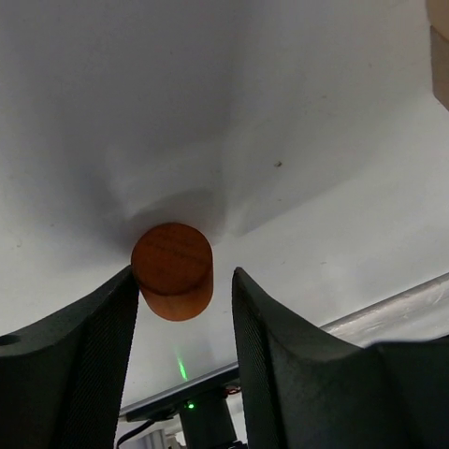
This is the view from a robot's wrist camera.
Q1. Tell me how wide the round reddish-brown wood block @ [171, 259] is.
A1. 2.9 cm

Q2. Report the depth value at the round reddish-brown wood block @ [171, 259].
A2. 13.4 cm

